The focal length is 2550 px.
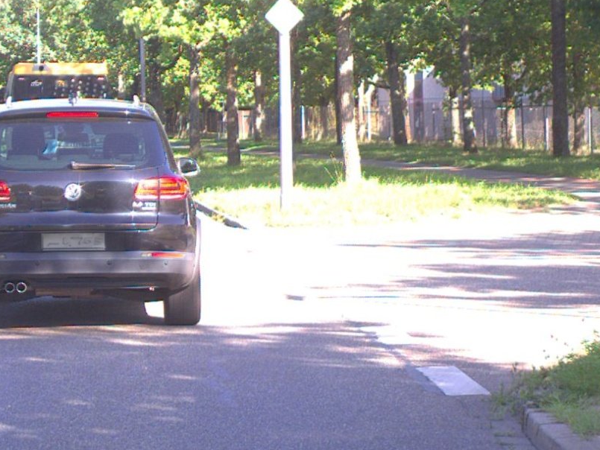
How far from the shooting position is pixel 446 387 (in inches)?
572

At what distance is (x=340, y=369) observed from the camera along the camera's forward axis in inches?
607

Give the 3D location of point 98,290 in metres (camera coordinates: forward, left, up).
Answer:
(17.28, 1.37, -0.44)

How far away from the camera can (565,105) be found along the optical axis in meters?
78.4

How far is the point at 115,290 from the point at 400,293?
16.6 feet

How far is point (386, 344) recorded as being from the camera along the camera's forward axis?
1705 cm

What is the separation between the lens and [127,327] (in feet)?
60.2

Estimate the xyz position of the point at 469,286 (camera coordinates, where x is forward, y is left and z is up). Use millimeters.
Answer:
(22499, -1482, -532)

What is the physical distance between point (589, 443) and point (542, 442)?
719 millimetres

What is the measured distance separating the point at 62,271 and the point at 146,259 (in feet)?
1.87

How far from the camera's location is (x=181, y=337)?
1770 centimetres

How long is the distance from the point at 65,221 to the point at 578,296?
18.6ft

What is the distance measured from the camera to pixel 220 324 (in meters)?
18.0

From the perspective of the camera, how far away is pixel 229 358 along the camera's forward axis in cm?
1623

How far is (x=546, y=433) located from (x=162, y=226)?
5.27m

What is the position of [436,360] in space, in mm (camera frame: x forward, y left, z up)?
(16007, -848, -842)

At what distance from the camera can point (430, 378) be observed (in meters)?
15.0
